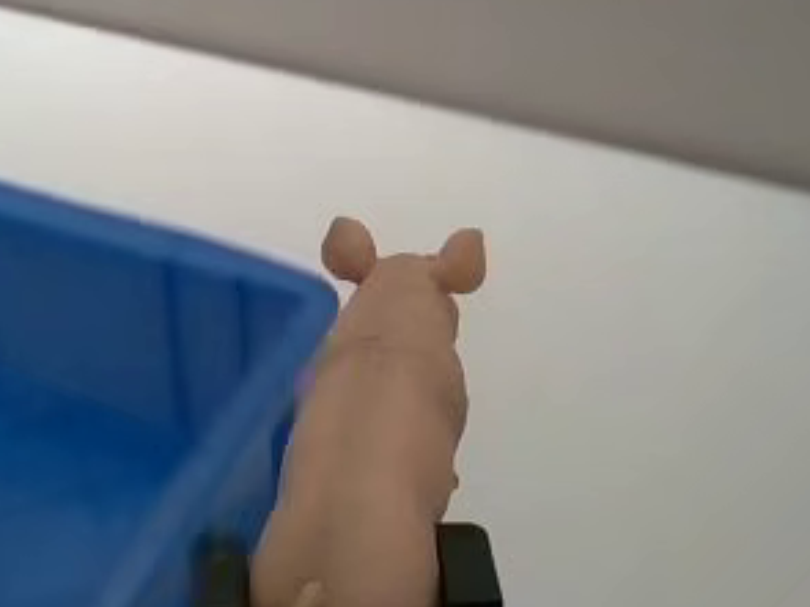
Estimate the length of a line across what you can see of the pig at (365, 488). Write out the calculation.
True size ~ 2.7 cm
Opposite edges: (281, 478), (448, 499)
Size in the image = sqrt((448 - 281)**2 + (499 - 478)**2) = 168 px
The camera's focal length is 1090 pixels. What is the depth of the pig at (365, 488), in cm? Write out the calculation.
Distance = focal length * true size / size in the image = 1090 * 2.7 / 168 = 17.5 cm
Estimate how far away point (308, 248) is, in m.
0.432
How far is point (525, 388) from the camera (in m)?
0.372
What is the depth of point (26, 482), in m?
0.329
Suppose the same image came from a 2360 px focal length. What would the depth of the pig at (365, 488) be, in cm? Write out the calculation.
Distance = focal length * true size / size in the image = 2360 * 2.7 / 168 = 37.9 cm
